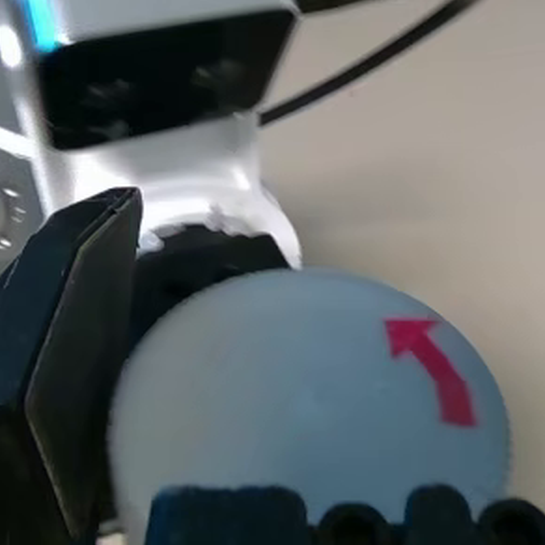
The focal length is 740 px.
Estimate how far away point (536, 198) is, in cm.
40.6
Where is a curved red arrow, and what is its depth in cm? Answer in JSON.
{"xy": [405, 331], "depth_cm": 11.3}
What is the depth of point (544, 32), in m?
0.58
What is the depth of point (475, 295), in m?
0.35
